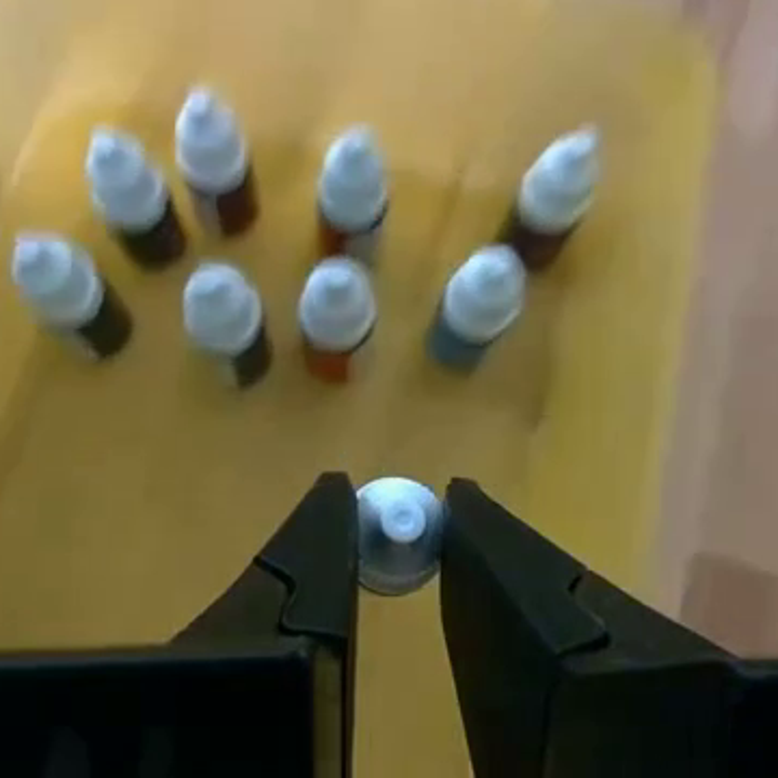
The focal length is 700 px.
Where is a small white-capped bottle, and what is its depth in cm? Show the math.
Pixel: (552, 206)
Edge pixels: (523, 179), (587, 211)
Size in the image = √((587 - 523)² + (211 - 179)²) = 72 px
Physical size ≈ 1.8 cm
Distance from the camera = focal length × physical size / size in the image = 700 × 1.8 / 72 = 17.5 cm
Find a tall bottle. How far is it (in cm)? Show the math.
Pixel: (210, 143)
Edge pixels: (181, 174), (246, 151)
Size in the image = √((246 - 181)² + (174 - 151)²) = 69 px
Physical size ≈ 1.7 cm
Distance from the camera = focal length × physical size / size in the image = 700 × 1.7 / 69 = 17.2 cm
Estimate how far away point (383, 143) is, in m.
0.220
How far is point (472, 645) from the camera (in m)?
0.085
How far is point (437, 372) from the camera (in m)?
0.199
